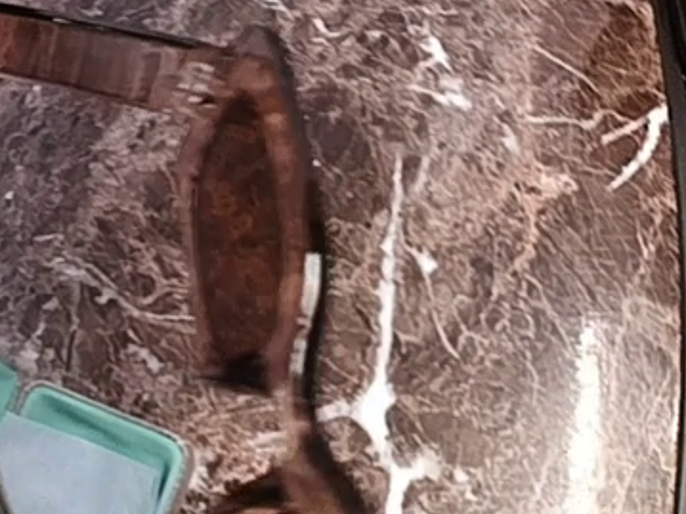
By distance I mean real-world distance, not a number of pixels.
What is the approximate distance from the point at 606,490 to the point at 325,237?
0.455ft

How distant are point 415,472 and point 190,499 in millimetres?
77

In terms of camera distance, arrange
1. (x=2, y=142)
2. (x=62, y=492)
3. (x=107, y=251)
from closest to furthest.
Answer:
(x=62, y=492) < (x=107, y=251) < (x=2, y=142)

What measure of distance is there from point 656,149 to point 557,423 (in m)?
0.13

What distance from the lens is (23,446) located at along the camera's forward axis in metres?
0.20

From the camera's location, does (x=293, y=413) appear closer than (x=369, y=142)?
Yes

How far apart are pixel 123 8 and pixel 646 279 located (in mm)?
276

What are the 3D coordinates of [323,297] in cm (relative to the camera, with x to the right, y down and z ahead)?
(-0.7, 1.5, 23.9)

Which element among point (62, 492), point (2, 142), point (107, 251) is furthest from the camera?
point (2, 142)

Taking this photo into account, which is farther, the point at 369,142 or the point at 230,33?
the point at 230,33

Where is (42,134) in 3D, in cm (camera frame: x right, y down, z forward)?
(-13.7, -5.5, 27.5)

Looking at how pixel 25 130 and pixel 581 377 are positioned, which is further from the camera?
pixel 25 130

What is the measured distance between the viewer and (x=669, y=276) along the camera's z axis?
236 mm

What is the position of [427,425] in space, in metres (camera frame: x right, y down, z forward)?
(0.029, 0.057, 0.218)

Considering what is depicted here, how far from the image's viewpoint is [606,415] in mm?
216

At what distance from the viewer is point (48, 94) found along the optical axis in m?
0.28

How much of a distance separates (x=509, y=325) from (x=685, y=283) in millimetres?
76

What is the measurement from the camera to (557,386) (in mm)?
221

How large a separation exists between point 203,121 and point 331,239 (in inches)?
5.07

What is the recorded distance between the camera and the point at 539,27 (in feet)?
0.95

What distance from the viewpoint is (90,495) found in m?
0.20

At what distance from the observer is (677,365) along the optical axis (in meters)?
0.22

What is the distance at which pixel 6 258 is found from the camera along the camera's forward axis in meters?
0.25
